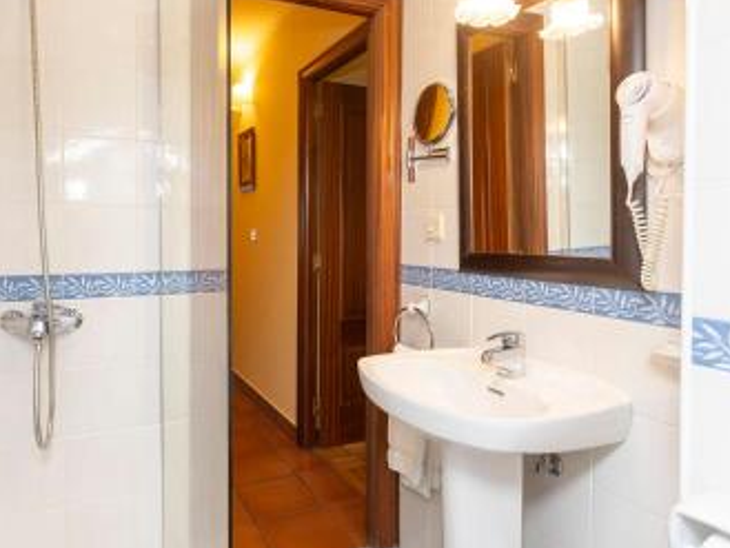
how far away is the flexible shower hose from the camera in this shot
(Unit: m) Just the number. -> 1.40
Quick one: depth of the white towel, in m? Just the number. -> 1.62
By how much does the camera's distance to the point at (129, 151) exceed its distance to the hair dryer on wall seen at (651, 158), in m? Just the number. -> 0.44
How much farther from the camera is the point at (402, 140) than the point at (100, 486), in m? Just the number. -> 0.26
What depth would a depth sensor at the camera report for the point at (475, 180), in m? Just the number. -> 1.51
